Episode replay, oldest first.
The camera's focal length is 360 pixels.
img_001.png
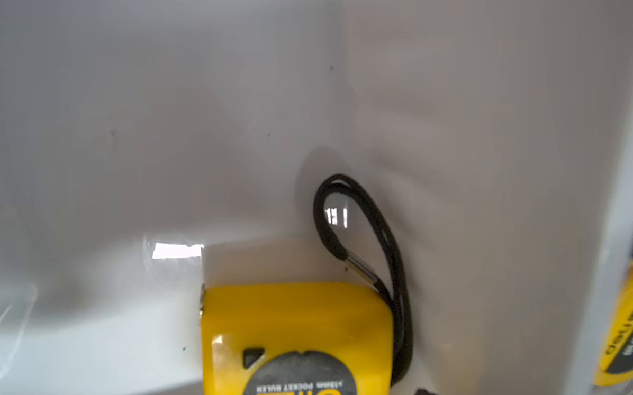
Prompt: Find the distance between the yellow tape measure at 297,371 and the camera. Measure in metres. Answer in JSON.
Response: {"value_m": 0.101}

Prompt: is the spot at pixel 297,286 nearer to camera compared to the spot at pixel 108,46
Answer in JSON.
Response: {"value": false}

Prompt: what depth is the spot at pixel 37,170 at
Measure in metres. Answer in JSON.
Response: {"value_m": 0.084}

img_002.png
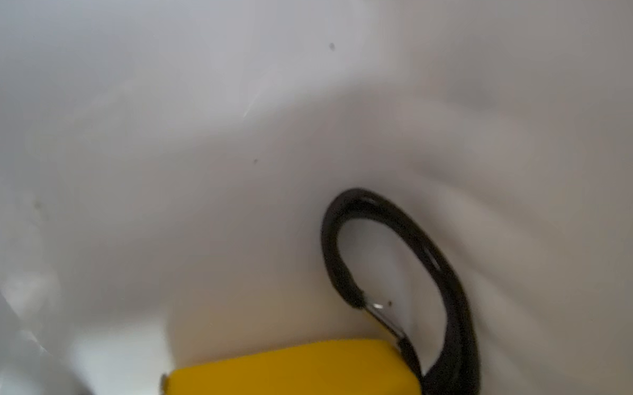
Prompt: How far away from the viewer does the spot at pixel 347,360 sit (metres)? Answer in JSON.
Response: {"value_m": 0.087}

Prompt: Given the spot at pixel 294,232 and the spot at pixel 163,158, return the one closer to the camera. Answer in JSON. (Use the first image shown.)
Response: {"value": "spot at pixel 163,158"}

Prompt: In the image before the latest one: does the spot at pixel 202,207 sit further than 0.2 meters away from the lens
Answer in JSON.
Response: {"value": false}

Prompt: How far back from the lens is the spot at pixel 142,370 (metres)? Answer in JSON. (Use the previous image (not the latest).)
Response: {"value_m": 0.116}

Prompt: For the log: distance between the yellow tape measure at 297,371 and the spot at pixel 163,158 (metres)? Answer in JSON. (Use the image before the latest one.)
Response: {"value_m": 0.069}

